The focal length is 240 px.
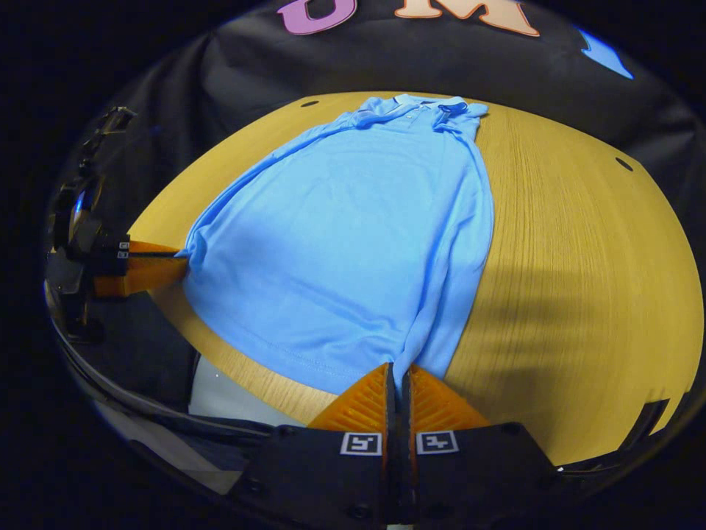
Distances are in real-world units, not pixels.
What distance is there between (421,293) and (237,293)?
0.149 meters

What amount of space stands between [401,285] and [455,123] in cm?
35.4

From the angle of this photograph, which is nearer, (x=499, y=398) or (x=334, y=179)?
(x=499, y=398)

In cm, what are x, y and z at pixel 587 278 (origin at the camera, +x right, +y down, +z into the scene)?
(19.5, 1.2, 12.5)

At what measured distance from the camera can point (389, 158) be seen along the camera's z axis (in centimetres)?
25.8

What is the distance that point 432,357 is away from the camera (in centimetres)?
12.7

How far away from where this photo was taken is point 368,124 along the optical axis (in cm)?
33.4

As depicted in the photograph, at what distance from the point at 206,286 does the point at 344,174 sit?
0.643 ft

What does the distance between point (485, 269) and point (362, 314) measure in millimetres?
97

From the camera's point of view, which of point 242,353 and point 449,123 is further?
point 449,123

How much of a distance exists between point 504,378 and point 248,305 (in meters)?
0.195

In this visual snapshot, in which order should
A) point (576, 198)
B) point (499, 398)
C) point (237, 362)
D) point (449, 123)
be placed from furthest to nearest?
point (449, 123) → point (576, 198) → point (237, 362) → point (499, 398)

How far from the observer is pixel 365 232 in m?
0.193

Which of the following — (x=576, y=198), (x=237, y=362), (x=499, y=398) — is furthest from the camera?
(x=576, y=198)

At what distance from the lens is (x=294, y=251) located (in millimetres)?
197

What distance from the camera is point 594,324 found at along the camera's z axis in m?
0.103

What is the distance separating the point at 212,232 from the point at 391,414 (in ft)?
0.858

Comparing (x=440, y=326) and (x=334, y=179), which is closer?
(x=440, y=326)

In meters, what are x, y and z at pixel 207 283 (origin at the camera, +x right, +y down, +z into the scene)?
(-0.143, 0.019, 0.196)

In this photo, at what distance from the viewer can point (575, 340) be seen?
10.3 centimetres

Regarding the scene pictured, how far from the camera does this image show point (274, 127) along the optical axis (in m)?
0.447

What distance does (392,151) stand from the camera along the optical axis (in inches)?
10.62

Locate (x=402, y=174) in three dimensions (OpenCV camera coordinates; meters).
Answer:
(0.050, -0.111, 0.234)
